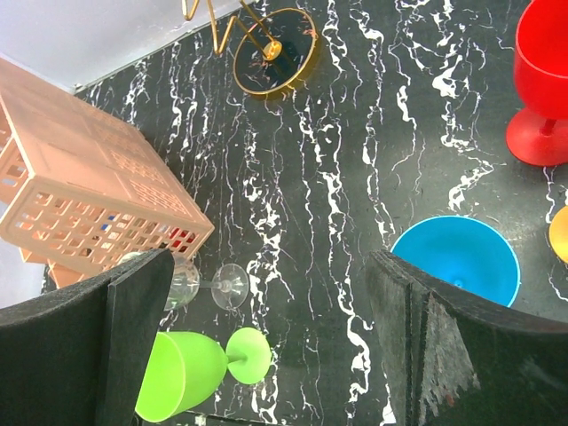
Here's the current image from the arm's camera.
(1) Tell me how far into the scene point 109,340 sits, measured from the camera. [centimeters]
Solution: ~9.6 centimeters.
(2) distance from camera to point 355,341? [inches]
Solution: ~16.5 inches.
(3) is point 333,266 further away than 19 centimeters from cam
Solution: Yes.
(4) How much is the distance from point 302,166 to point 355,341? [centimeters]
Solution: ~24.9 centimeters.
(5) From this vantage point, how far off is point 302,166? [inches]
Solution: ~20.2 inches.
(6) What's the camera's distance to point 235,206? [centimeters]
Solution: ~55.5 centimeters.
